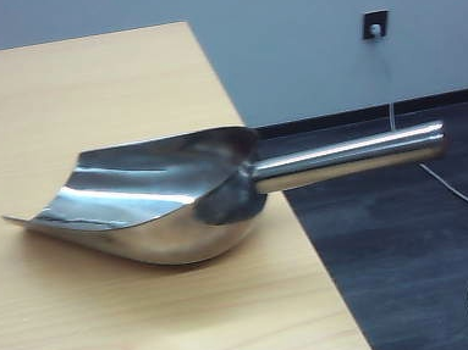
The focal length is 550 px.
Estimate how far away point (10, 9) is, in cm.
159.8
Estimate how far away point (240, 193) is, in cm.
31.1
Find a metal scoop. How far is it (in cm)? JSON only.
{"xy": [128, 184], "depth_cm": 38.6}
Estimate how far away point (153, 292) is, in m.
0.315
